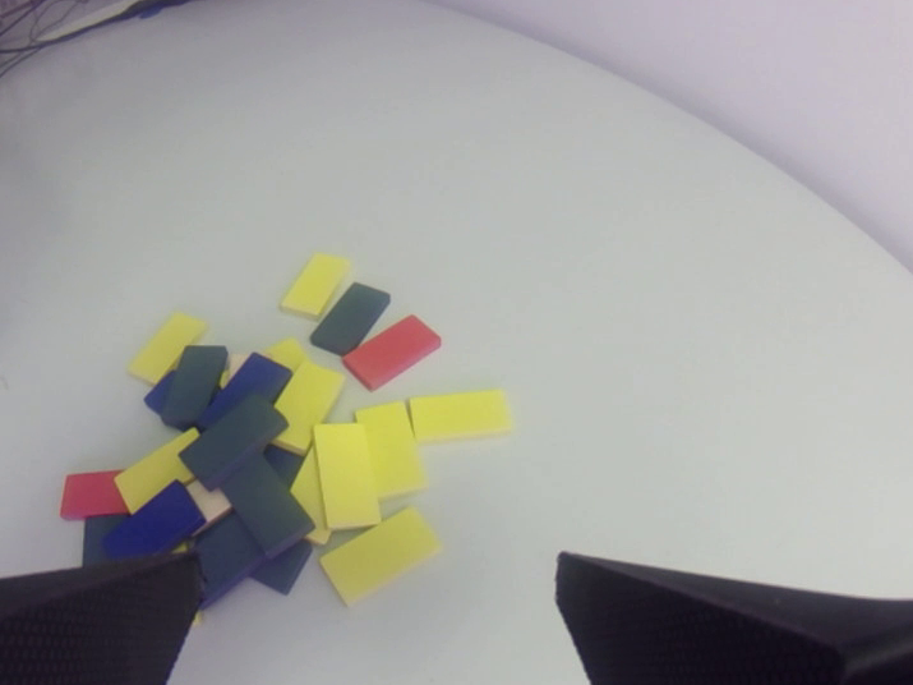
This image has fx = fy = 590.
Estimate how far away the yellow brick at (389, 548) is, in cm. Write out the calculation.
Actual size ≈ 4.1 cm
Opposite edges: (332, 582), (428, 526)
Size in the image = √((428 − 332)² + (582 − 526)²) = 111 px
Distance from the camera = focal length × actual size / size in the image = 590 × 4.1 / 111 = 21.8 cm
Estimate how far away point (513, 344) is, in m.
0.271
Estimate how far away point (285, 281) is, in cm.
30.1
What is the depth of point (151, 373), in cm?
26.5
